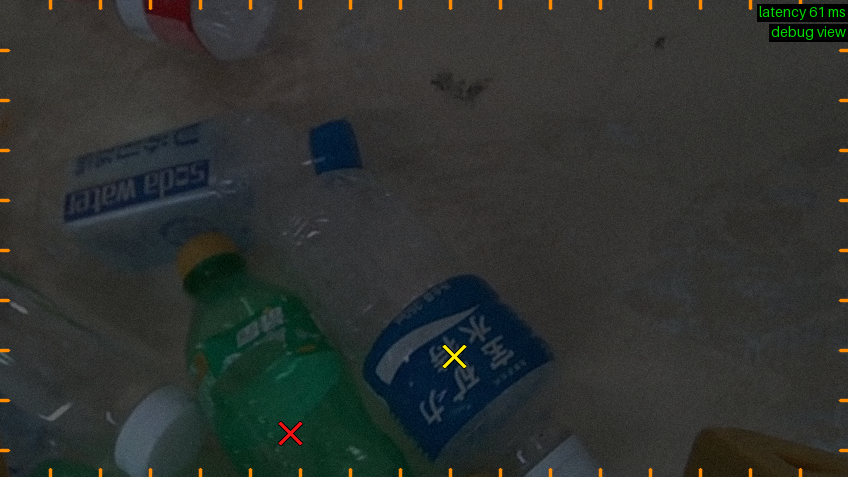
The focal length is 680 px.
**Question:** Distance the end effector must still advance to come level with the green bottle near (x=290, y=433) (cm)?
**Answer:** 12.0 cm

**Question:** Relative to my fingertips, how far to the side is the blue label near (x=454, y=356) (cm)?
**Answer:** Right 3.9 cm

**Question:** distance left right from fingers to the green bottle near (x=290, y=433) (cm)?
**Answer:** Left 2.0 cm

